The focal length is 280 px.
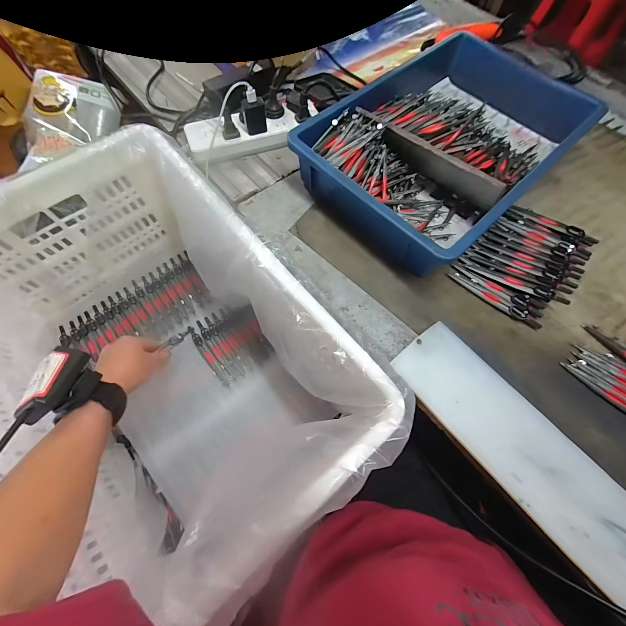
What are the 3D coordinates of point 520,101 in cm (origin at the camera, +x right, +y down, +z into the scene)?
(38.8, -39.6, 53.2)

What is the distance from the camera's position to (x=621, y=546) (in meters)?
0.278

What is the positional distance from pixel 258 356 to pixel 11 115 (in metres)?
0.808

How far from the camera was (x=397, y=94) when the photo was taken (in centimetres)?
50.2

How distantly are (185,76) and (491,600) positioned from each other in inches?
34.69

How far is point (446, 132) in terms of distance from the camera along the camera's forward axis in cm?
43.2

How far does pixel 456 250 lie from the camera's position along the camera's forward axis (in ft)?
1.092

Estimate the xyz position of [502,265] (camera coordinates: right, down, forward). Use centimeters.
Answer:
(26.7, -6.7, 40.1)

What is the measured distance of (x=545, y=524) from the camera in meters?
0.283

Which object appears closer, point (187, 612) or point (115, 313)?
point (187, 612)

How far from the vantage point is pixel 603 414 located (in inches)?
13.33

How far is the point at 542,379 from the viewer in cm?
35.0

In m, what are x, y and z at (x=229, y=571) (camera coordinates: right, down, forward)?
(-0.059, 0.181, 0.198)

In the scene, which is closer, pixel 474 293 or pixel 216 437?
pixel 474 293

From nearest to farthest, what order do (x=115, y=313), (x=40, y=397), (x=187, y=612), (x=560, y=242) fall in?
(x=187, y=612) < (x=40, y=397) < (x=560, y=242) < (x=115, y=313)

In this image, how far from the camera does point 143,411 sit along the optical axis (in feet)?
1.463

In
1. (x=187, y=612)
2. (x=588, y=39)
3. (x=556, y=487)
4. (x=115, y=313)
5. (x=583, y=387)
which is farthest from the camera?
(x=588, y=39)

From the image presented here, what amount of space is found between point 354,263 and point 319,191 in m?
0.142

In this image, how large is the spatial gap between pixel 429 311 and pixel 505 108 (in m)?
0.489

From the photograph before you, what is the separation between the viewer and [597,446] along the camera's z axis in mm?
325

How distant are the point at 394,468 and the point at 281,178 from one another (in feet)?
1.561

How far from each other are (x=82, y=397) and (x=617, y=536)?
0.541 m

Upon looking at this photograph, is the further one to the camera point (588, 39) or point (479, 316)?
point (588, 39)
